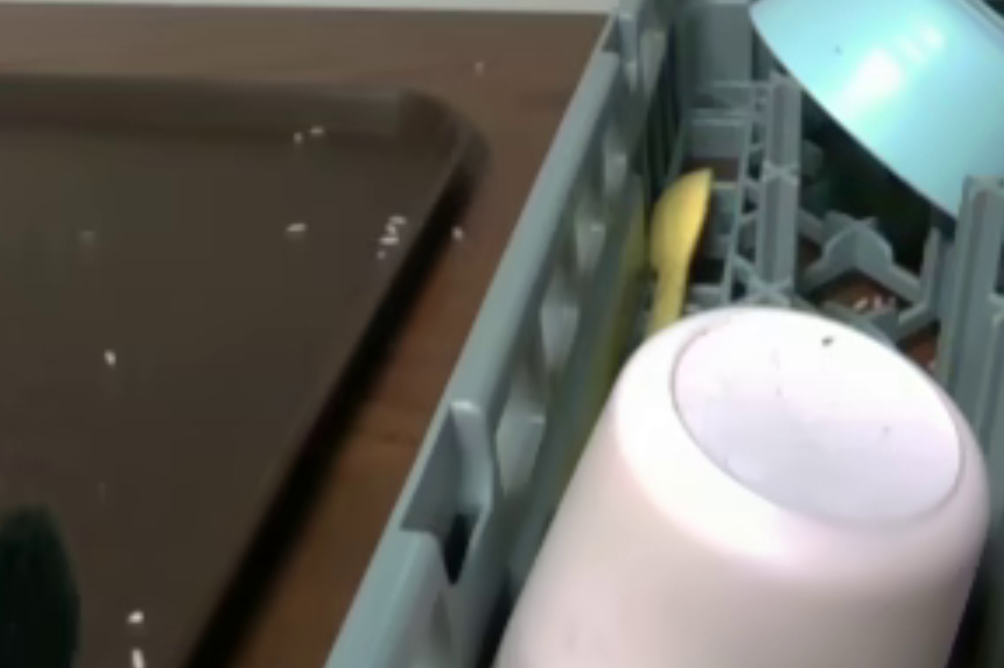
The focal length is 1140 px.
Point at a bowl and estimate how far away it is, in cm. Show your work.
Location: (935, 82)
Edges: (865, 144), (985, 7)
Size in the image = sqrt((985 - 865)^2 + (144 - 7)^2) = 182 px
Actual size ≈ 5.6 cm
Depth = focal length * actual size / size in the image = 1140 * 5.6 / 182 = 35.1 cm
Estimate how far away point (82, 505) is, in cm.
32.7
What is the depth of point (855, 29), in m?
0.341
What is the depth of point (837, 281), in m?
0.400
